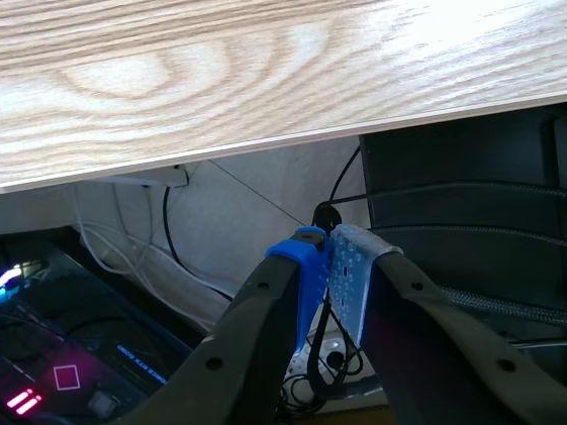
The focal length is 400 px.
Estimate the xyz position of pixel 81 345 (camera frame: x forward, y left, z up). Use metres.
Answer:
(0.686, 0.349, -0.231)

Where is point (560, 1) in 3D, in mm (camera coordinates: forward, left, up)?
(117, -82, 63)

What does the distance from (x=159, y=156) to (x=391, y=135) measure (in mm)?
262

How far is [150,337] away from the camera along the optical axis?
80.7 cm

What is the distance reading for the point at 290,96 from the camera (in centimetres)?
12.6

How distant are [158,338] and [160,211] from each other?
10.84 inches

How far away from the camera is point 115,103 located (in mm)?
132

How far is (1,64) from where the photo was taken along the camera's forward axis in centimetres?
13.5

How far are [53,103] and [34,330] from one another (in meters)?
0.70

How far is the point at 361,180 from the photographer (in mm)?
849

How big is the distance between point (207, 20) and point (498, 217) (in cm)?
31.2

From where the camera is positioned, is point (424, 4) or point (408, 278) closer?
point (408, 278)

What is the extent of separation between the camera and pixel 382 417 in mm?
832

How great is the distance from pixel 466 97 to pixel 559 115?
28.0 centimetres

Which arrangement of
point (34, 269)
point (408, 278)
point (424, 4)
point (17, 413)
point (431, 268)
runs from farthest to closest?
point (34, 269) → point (17, 413) → point (431, 268) → point (424, 4) → point (408, 278)

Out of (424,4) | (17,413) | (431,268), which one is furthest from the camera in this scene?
(17,413)

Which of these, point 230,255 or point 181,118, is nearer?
point 181,118

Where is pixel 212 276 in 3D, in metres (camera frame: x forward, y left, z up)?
(0.894, 0.158, -0.144)

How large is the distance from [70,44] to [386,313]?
5.07 inches

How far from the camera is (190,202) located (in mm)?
889

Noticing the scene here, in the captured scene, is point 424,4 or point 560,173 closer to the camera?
point 424,4

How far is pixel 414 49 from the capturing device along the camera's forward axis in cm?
12.2

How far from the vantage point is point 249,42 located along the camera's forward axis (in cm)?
12.7
